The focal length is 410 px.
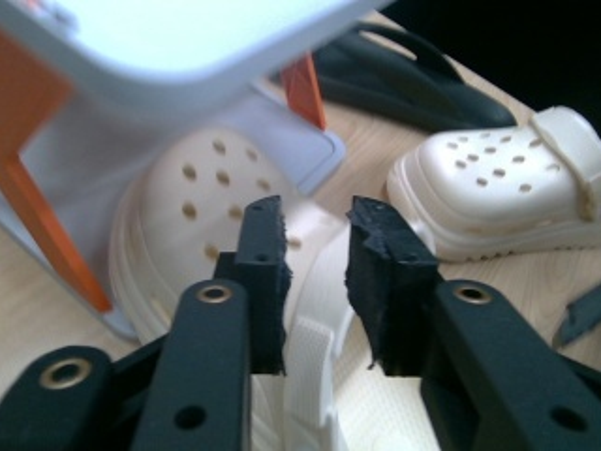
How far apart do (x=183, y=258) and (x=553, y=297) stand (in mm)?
302

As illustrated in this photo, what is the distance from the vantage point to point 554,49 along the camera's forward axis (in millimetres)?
586

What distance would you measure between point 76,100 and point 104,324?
184 mm

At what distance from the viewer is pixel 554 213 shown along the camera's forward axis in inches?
12.64

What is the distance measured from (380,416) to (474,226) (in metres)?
0.15

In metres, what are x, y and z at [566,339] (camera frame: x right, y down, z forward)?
(0.126, 0.054, 0.200)

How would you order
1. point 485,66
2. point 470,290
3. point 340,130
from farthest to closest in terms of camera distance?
point 485,66, point 340,130, point 470,290

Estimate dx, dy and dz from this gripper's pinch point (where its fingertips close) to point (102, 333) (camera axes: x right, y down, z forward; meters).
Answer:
(-0.112, 0.053, 0.103)

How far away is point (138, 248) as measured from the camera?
19.8cm

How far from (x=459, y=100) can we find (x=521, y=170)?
0.483ft

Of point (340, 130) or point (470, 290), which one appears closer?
point (470, 290)

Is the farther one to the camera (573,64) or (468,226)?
(573,64)

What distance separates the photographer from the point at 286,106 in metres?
0.37

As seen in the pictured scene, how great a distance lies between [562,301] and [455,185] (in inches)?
5.83

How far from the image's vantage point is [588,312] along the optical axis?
0.650 feet

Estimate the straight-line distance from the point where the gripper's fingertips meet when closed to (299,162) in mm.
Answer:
226

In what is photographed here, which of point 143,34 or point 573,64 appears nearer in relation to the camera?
point 143,34

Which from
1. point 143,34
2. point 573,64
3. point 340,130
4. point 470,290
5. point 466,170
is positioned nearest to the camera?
point 470,290

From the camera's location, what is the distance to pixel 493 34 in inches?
24.45

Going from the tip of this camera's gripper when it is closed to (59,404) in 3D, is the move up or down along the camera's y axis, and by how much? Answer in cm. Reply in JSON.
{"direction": "down", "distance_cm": 1.7}

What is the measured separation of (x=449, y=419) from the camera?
7.0 centimetres

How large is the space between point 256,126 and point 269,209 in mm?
251

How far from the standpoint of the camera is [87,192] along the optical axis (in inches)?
10.09

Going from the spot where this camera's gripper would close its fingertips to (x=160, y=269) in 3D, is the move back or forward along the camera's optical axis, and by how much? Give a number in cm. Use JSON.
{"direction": "forward", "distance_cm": 8.0}

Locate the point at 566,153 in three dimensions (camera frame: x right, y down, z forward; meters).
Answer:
(0.192, -0.052, 0.306)

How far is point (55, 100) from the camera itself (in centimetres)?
11.6

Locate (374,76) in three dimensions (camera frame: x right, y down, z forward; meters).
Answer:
(0.070, -0.143, 0.394)
